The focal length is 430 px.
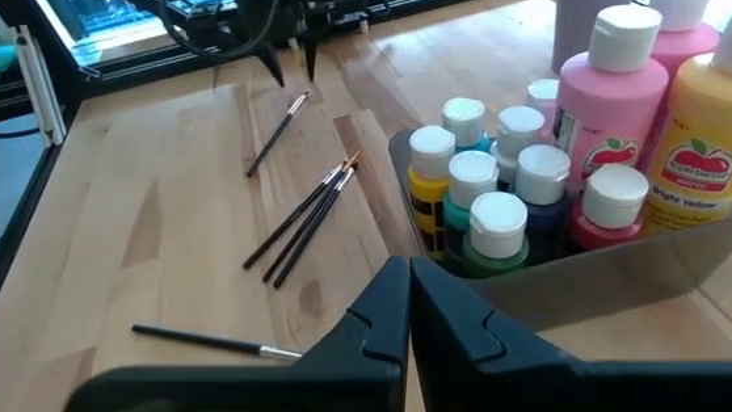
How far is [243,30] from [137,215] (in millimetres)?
212

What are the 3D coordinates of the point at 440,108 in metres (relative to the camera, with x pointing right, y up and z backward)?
(0.081, 0.107, -0.461)

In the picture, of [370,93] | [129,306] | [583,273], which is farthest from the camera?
[370,93]

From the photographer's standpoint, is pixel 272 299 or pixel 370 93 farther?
pixel 370 93

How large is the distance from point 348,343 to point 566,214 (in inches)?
8.44

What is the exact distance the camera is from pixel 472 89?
48.0 centimetres

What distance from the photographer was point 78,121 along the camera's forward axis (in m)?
0.555

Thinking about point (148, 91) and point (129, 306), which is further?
point (148, 91)

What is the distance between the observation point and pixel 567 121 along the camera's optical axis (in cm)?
22.8

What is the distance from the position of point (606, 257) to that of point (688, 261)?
6.5 cm

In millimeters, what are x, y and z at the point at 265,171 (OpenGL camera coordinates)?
(-101, 35, -426)

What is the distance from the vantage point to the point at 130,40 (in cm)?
72.2

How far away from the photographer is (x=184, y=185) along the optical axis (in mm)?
427

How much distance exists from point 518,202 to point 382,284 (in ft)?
0.482

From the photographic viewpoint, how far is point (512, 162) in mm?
261

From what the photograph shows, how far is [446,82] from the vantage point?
0.499 metres

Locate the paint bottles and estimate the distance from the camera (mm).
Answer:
(575, 118), 222 mm

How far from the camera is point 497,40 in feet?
1.825
